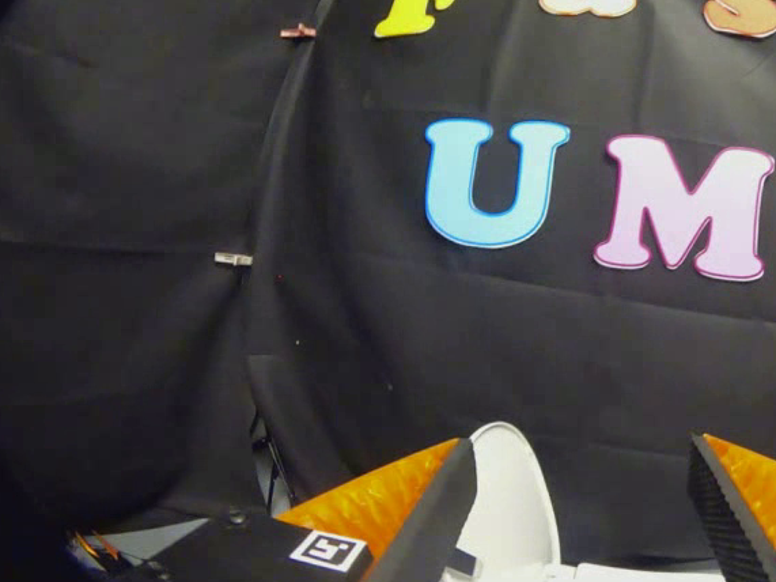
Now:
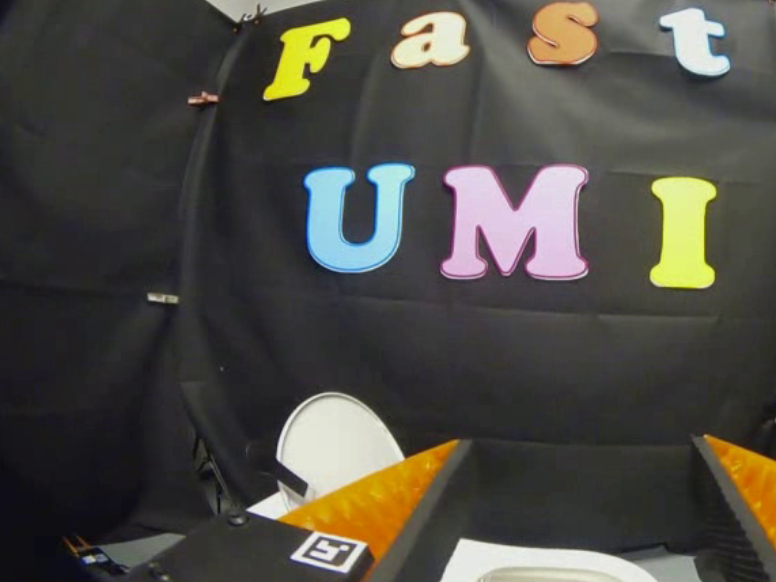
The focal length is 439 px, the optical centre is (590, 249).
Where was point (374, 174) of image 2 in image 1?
[518, 132]
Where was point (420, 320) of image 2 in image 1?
[559, 310]
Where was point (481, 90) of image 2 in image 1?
[653, 50]
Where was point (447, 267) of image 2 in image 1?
[602, 252]
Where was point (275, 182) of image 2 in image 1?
[387, 131]
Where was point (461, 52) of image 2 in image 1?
[626, 4]
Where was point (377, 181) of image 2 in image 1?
[521, 141]
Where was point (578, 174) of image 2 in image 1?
[763, 162]
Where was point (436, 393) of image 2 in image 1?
[562, 394]
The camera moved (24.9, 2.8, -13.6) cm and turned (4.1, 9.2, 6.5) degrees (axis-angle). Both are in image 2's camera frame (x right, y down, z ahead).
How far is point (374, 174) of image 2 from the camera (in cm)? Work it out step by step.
In image 1: (518, 132)
Lens distortion: too large to triangulate
Depth: about 111.2 cm
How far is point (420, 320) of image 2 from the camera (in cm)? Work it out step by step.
In image 1: (559, 310)
Lens distortion: too large to triangulate
Depth: about 108.7 cm
